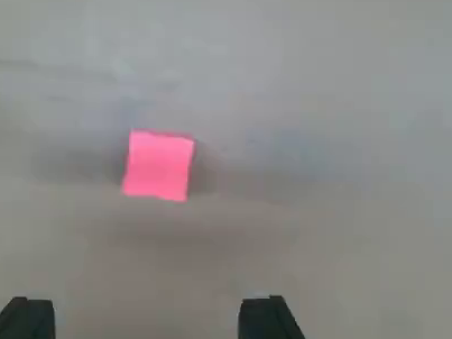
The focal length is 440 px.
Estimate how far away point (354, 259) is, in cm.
55.8
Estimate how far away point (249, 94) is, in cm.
52.5
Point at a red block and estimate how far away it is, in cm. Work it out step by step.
Position in the image: (159, 157)
Opposite edges: (153, 197), (163, 133)
Size in the image = sqrt((163 - 153)^2 + (197 - 133)^2) = 65 px
Actual size: about 6.1 cm
Depth = focal length * actual size / size in the image = 440 * 6.1 / 65 = 41.3 cm
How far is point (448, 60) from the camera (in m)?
0.528
